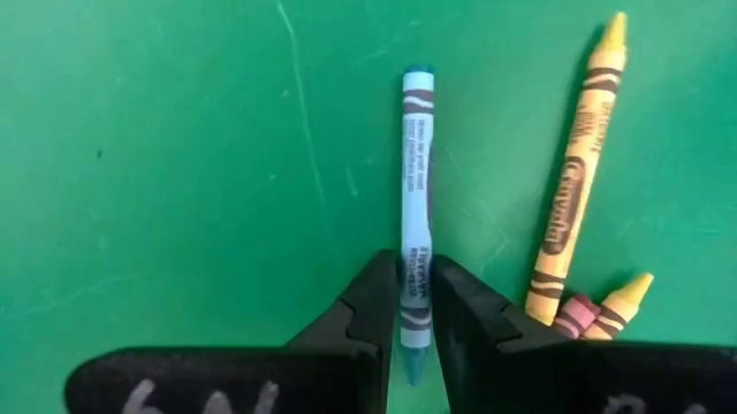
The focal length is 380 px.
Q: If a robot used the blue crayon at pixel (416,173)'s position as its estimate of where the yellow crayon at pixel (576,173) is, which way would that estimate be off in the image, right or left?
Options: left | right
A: left
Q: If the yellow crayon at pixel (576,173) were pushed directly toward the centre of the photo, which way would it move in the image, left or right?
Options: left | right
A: left
